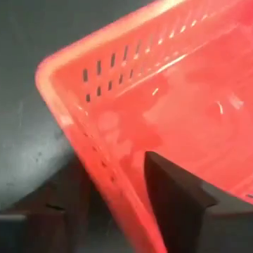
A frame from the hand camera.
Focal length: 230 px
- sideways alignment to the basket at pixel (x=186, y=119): 4 cm to the right
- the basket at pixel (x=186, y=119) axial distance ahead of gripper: 3 cm
